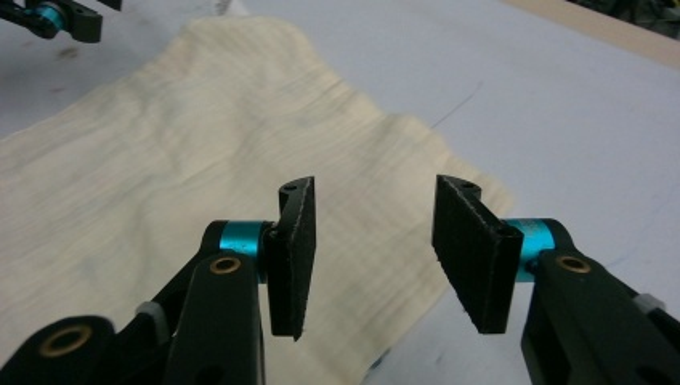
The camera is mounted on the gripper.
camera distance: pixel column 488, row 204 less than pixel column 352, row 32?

Yep

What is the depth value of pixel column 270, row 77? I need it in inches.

10.9

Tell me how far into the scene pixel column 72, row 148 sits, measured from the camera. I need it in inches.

9.8

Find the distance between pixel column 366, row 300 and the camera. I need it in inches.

6.7

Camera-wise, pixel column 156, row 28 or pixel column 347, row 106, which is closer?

pixel column 347, row 106

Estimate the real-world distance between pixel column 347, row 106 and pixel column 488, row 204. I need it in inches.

4.6

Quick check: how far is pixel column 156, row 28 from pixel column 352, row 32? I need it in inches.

7.5

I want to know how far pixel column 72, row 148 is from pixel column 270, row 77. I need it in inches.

6.0

